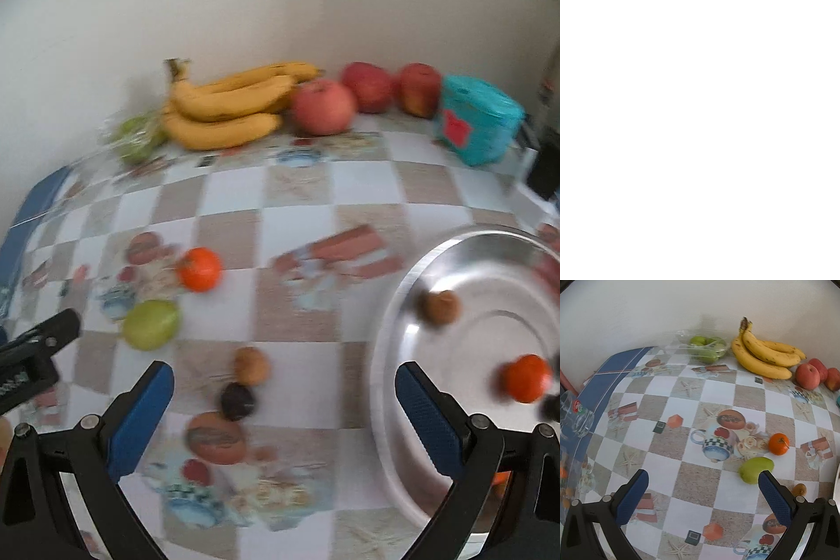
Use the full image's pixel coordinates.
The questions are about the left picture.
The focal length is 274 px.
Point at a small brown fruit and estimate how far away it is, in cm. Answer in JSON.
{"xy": [251, 365], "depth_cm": 17.1}
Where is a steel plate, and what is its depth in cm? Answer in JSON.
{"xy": [391, 320], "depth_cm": 15.9}
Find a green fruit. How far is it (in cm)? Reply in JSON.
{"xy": [150, 324], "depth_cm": 18.9}
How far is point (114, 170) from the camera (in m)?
0.361
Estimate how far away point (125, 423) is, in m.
0.066
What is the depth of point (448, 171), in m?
0.235
